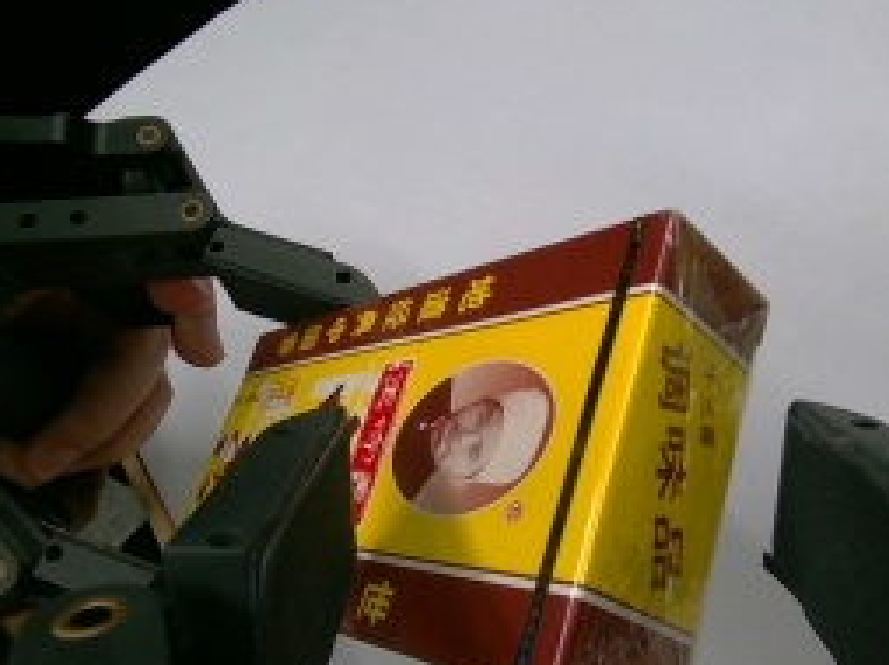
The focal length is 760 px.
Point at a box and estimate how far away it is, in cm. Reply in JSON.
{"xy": [537, 379], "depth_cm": 11.4}
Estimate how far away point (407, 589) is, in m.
0.115
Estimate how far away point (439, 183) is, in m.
0.330
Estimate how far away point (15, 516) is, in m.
0.137
